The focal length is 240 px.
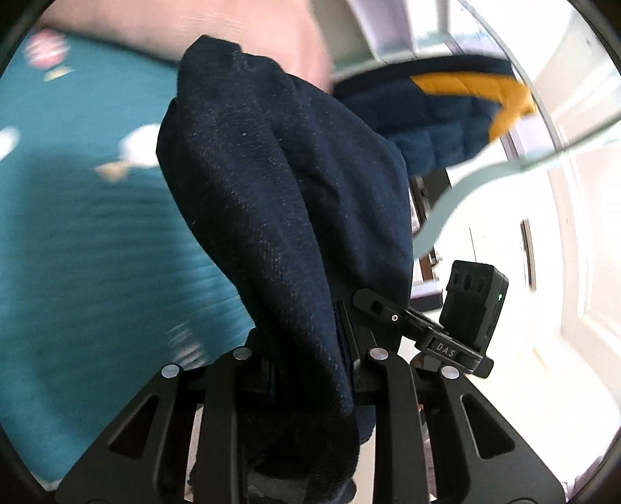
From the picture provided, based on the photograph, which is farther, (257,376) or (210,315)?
(210,315)

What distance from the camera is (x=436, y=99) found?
0.448m

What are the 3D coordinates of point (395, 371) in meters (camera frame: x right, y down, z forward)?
(0.029, 0.041, 0.070)

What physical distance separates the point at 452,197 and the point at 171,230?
46.03 inches

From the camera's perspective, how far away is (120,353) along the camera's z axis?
0.194m

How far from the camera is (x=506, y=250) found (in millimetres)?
2091

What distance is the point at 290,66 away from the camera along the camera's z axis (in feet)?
1.245

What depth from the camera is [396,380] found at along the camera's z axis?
66mm

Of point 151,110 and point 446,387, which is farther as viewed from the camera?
point 151,110

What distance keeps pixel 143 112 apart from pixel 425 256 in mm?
2241

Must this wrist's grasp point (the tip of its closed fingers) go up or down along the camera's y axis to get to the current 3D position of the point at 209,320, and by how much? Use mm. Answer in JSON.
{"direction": "down", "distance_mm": 71}

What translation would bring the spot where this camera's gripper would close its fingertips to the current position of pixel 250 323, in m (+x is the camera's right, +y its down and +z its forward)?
(-0.107, 0.096, 0.275)

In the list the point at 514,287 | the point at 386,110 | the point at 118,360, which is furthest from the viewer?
the point at 514,287

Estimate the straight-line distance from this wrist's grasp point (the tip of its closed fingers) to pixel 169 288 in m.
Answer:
0.240

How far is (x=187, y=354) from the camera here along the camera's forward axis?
27.8cm

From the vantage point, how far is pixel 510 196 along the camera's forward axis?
6.726ft

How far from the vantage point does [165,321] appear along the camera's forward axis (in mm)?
261

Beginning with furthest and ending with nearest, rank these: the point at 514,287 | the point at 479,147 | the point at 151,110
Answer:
the point at 514,287 → the point at 479,147 → the point at 151,110

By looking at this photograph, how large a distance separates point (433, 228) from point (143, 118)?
1.207 m

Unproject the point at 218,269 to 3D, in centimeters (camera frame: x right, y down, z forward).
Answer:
(-14.9, 3.1, 36.5)

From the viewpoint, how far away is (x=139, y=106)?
246 mm

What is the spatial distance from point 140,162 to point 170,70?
21.2 cm

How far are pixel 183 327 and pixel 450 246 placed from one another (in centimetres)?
283.6

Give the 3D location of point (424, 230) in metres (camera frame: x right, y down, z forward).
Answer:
(0.574, -0.101, 1.115)

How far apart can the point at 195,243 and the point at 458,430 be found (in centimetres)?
37.0

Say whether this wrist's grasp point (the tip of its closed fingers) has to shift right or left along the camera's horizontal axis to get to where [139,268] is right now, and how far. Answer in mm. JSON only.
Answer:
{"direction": "left", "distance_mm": 214}
